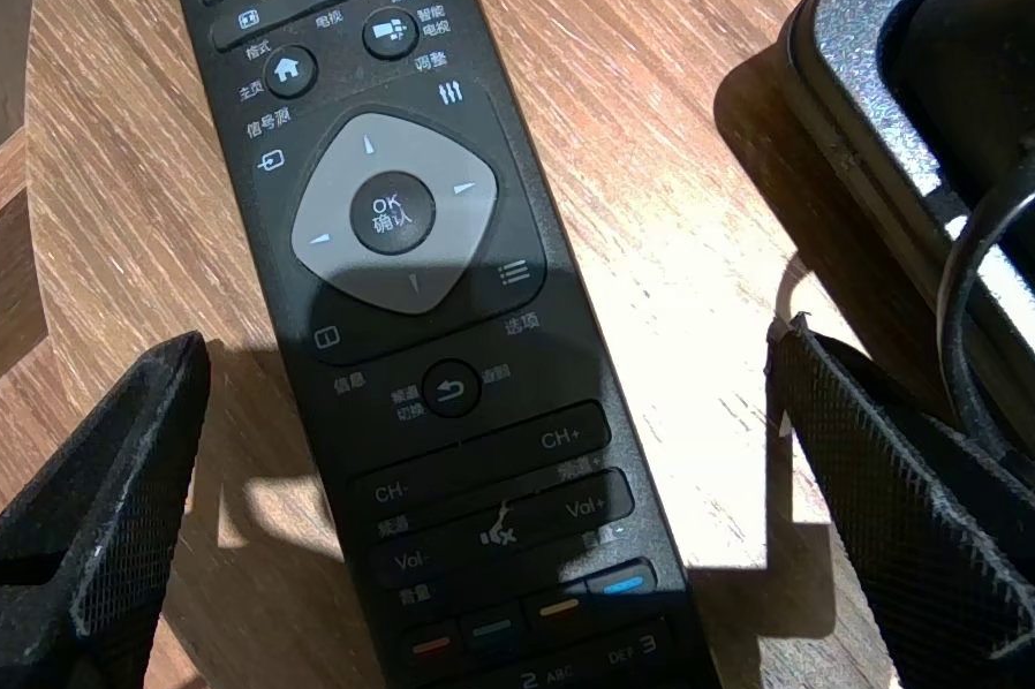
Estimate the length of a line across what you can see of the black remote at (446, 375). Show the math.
Actual size ≈ 4.7 cm
Edges: (303, 422), (596, 326)
Size in the image = sqrt((596 - 303)^2 + (422 - 326)^2) = 308 px
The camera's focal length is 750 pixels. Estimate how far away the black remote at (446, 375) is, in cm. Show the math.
Depth = focal length * actual size / size in the image = 750 * 4.7 / 308 = 11.4 cm
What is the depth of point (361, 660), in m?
0.126
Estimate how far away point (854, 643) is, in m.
0.115
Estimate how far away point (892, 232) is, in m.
0.108
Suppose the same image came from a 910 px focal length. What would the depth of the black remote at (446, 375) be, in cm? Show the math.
Depth = focal length * actual size / size in the image = 910 * 4.7 / 308 = 13.9 cm
